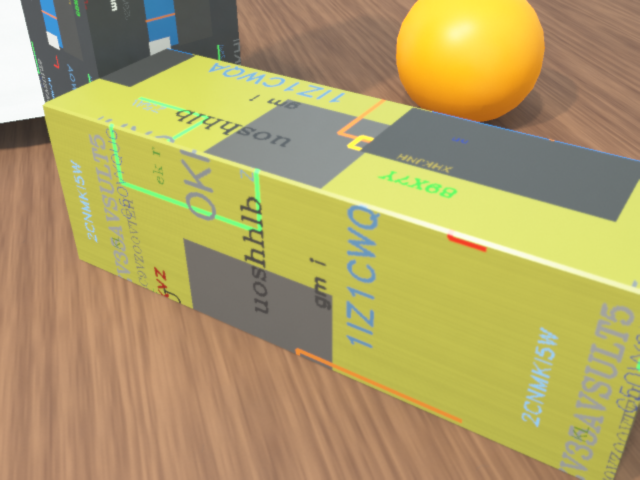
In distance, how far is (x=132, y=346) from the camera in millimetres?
256

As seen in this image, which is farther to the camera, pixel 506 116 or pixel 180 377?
pixel 506 116

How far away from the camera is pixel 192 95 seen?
0.864 feet

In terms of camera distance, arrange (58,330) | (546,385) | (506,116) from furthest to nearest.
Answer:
1. (506,116)
2. (58,330)
3. (546,385)

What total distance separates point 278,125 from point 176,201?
0.042 metres

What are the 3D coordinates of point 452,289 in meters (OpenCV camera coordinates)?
(0.036, 0.013, 0.199)

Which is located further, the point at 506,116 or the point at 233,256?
the point at 506,116

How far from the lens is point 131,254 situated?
0.276 meters

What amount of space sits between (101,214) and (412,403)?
133 millimetres

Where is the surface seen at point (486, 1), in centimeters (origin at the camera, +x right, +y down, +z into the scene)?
(8.0, -11.5, 35.6)

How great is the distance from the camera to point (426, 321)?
21.0 cm

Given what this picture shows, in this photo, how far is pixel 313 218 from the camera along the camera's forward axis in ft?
0.703

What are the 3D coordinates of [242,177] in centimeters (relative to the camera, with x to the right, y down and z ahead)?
(-2.3, -1.9, 22.2)

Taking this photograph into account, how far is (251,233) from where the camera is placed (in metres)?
0.233

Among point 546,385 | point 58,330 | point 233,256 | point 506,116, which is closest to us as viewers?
point 546,385

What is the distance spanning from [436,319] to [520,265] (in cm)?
3.4

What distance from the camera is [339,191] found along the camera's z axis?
0.680 feet

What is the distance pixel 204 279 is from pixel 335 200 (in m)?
0.073

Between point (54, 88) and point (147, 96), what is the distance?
3.99 inches

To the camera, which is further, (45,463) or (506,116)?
(506,116)

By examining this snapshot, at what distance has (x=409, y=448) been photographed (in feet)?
0.716

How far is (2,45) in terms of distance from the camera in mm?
496

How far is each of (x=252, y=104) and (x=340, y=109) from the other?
31mm
